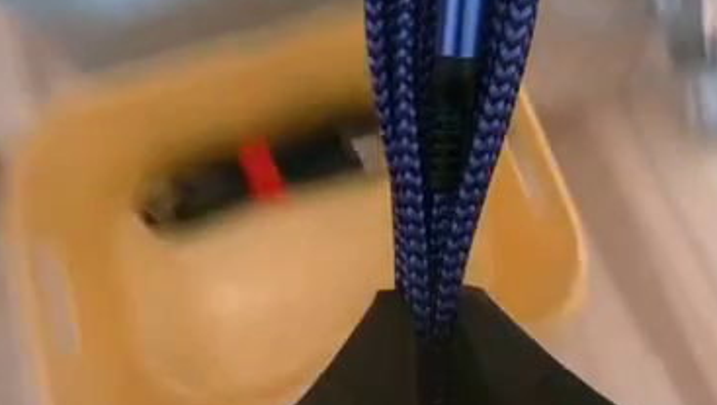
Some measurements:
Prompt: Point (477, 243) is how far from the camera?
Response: 306 millimetres.

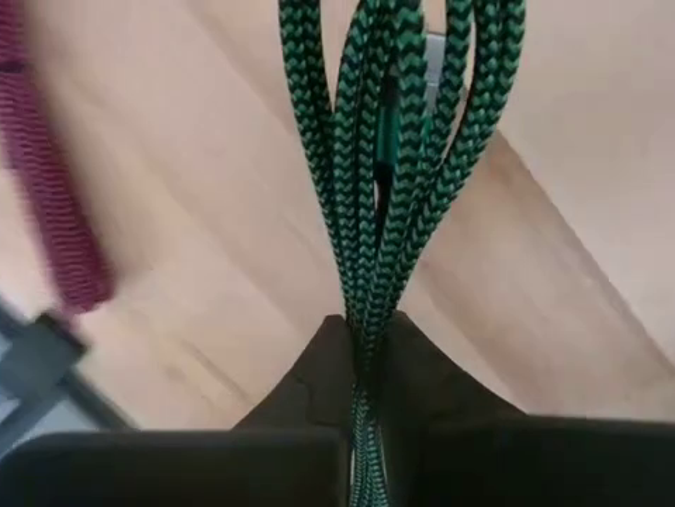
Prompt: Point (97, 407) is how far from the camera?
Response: 207 millimetres.

